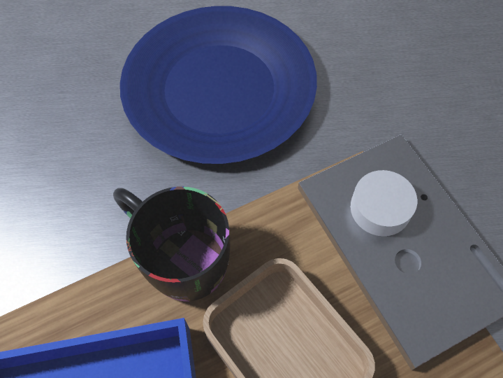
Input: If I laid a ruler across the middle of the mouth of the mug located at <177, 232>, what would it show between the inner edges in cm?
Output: 7.3 cm
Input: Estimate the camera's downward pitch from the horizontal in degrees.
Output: 63°
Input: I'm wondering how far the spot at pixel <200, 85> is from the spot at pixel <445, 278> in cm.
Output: 29.9 cm
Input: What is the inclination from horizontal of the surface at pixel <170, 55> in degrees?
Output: 22°
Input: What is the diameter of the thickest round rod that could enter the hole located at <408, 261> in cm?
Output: 2.2 cm
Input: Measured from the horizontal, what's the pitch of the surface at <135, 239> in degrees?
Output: 88°
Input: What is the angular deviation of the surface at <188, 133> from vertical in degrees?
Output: 68°
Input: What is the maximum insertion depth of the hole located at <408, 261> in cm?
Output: 0.6 cm
